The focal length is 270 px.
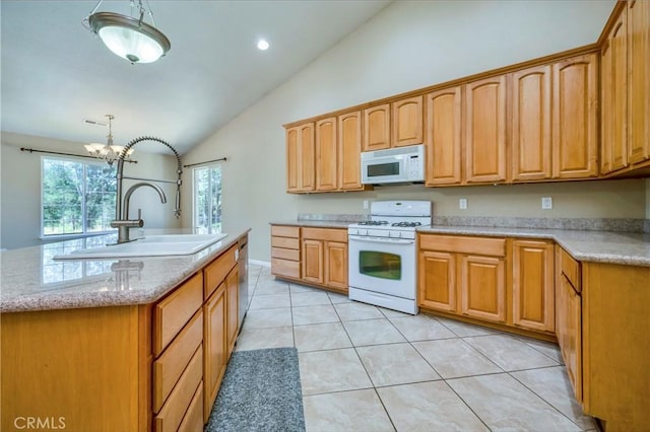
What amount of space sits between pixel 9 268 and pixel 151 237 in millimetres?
1007

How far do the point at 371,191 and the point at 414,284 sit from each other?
146 centimetres

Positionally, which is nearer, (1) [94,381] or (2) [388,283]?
(1) [94,381]

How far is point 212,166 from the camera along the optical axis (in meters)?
6.22

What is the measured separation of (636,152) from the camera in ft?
5.28

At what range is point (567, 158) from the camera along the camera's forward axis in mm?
2336

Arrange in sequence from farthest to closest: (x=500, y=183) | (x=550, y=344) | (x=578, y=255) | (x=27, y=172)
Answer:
(x=27, y=172) → (x=500, y=183) → (x=550, y=344) → (x=578, y=255)

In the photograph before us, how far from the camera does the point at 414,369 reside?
1.91m

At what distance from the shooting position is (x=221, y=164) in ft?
19.4

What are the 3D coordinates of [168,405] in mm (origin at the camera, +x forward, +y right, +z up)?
(890, -513, -619)

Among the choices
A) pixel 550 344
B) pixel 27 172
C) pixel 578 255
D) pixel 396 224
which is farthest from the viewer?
pixel 27 172

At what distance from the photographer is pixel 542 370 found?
189 cm

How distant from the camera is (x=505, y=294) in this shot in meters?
2.38

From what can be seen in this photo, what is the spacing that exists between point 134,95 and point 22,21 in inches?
55.4

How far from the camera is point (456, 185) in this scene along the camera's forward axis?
2879mm

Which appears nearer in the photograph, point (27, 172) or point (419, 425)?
point (419, 425)

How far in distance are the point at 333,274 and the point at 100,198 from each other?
5180mm

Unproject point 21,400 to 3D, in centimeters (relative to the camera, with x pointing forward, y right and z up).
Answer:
(71, -79, -48)

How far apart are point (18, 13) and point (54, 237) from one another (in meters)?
3.63

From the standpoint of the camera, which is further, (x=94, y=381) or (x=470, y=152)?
(x=470, y=152)

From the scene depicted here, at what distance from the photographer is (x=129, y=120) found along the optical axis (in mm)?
4770

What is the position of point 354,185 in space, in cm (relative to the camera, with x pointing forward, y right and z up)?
(364, 40, 41)

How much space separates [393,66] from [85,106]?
15.2 feet
